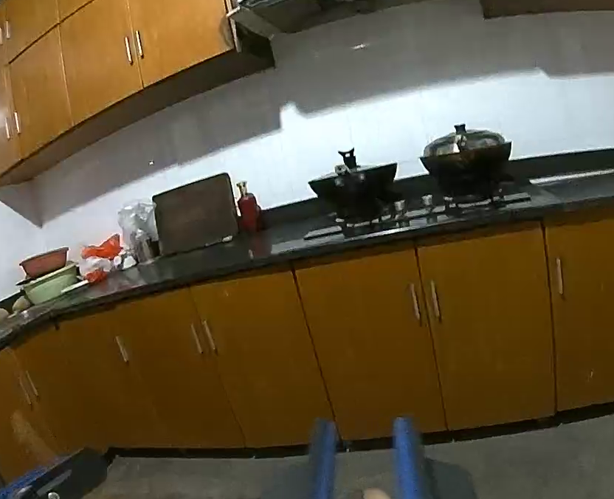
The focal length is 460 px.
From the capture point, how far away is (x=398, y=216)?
4.545 ft

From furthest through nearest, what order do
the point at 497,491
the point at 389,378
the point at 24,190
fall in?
the point at 24,190, the point at 389,378, the point at 497,491

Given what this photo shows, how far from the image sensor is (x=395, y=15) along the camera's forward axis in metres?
1.65

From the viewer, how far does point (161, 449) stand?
1789 millimetres

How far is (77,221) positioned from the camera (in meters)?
2.27

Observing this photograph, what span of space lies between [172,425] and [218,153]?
116.1cm

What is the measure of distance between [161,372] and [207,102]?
1.16 metres

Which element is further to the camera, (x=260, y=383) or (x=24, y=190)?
(x=24, y=190)

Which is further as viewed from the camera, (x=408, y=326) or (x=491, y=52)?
(x=491, y=52)

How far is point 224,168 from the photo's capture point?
1969mm

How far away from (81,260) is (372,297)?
168.4cm

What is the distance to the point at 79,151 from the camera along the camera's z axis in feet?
7.16

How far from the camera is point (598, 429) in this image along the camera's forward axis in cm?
115.3

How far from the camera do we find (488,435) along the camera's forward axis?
133.4cm

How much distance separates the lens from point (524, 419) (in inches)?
50.56

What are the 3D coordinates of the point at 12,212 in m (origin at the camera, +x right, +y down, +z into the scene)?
(-1.664, -0.274, 2.172)

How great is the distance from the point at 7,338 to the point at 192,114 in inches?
48.49

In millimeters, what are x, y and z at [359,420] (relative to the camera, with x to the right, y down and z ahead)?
(168, 568, 1431)

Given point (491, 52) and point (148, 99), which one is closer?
point (491, 52)

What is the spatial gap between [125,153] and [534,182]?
6.055 feet

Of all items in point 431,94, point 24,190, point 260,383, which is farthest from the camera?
point 24,190

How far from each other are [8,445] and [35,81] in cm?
154.6

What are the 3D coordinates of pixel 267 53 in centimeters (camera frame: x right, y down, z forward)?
(-17.9, -81.4, 175.4)
